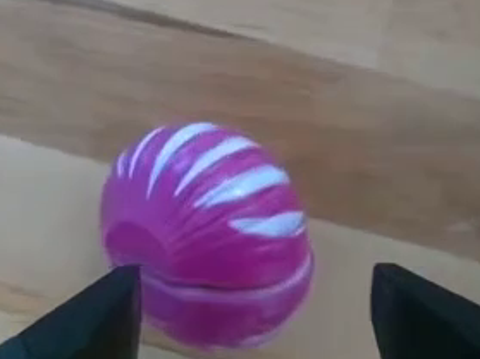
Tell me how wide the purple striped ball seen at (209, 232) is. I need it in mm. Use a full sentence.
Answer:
In reality, the purple striped ball seen at (209, 232) is 46 mm wide.
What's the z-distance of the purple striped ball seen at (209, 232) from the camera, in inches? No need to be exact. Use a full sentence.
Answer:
The camera sees the purple striped ball seen at (209, 232) at a depth of 5 in.
